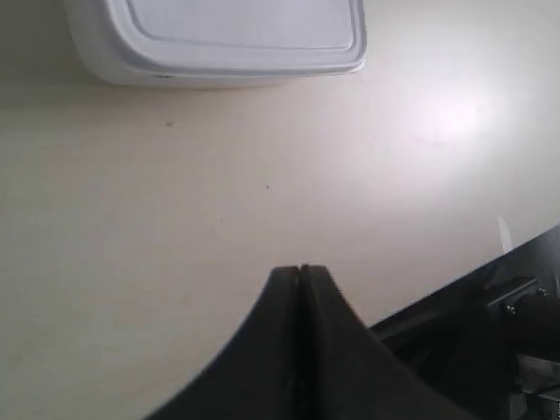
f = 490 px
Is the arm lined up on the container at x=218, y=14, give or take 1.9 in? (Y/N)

N

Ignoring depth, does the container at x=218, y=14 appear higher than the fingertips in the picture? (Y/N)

Y

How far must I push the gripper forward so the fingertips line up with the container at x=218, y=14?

17.9 cm

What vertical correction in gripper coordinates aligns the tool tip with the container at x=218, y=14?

up 5.8 cm

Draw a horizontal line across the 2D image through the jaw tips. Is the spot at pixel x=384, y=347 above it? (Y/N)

N

